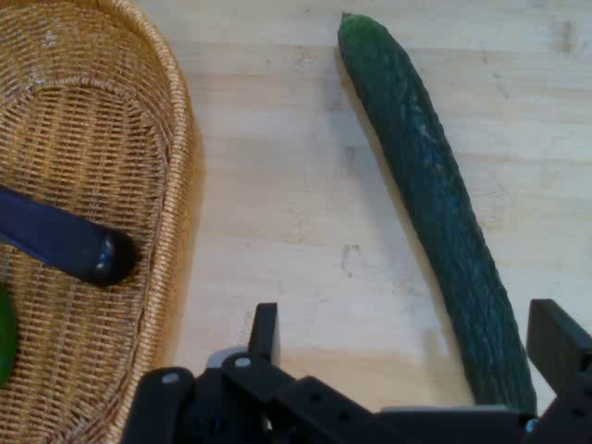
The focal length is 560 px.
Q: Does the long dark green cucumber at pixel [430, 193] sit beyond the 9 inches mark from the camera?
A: Yes
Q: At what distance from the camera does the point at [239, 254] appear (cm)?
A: ~38.7 centimeters
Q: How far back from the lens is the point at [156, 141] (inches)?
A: ~15.8 inches
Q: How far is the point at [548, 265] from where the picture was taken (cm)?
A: ~34.3 centimeters
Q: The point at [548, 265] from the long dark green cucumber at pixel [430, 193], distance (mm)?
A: ~87 millimeters
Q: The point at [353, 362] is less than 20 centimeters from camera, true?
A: No
